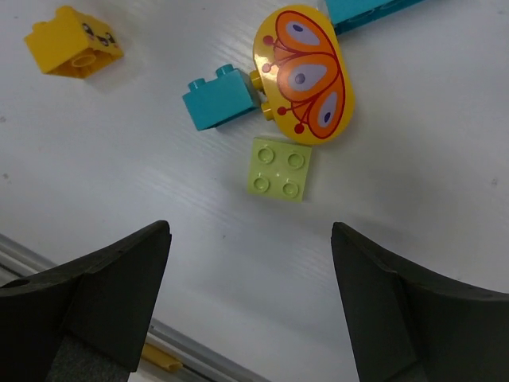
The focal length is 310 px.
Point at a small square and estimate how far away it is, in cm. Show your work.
Location: (280, 163)
Edges: (250, 164), (306, 174)
Apparent size = √((306 − 250)² + (174 − 164)²) = 57 px
Real size ≈ 3.0 cm
Distance = focal length × real size ÷ apparent size = 310 × 3.0 ÷ 57 = 16.3 cm
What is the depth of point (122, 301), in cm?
10.0
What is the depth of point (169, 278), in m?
0.216
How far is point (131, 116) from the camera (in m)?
0.190
